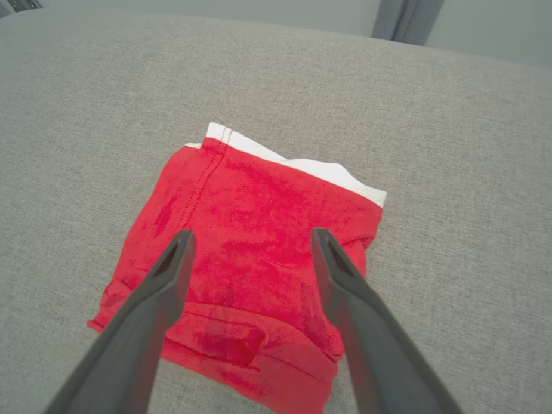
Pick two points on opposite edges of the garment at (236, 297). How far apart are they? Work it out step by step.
Physical size ≈ 14.0 cm
Edge pixels: (203, 374), (298, 160)
Size in the image = √((298 − 203)² + (374 − 160)²) = 234 px
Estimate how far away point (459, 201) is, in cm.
22.3
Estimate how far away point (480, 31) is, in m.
0.541
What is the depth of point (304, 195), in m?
0.192
